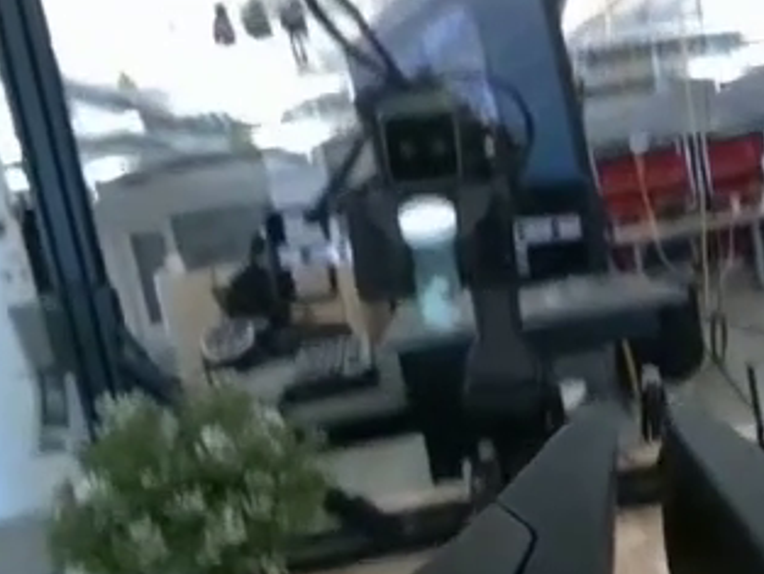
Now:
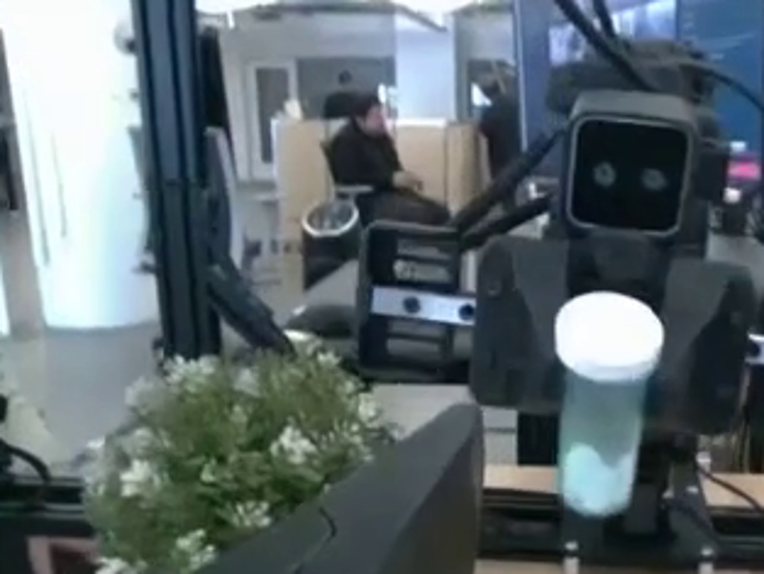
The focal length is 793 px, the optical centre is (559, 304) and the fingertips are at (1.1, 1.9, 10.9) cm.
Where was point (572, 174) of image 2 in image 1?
[386, 156]
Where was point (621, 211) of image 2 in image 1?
[425, 169]
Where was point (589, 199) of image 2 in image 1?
[402, 167]
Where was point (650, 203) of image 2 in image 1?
[443, 162]
